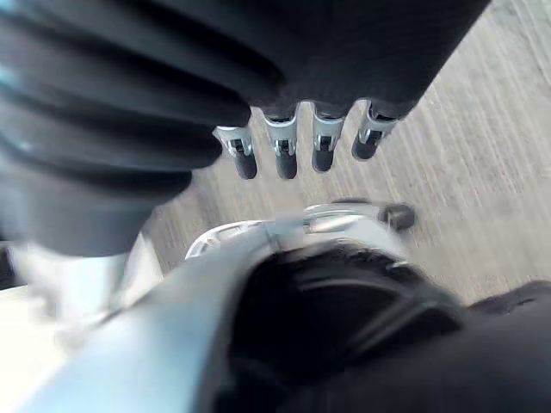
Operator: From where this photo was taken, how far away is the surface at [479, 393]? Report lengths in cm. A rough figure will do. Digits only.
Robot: 8
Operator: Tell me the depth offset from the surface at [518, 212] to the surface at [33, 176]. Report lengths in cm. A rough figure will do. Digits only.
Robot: -40
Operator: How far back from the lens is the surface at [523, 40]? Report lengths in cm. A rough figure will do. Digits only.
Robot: 44
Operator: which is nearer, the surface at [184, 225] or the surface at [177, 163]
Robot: surface at [177, 163]
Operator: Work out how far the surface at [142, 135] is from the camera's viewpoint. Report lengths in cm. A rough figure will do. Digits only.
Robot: 8
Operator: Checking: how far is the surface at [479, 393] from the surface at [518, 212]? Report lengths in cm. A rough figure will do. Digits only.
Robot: 56
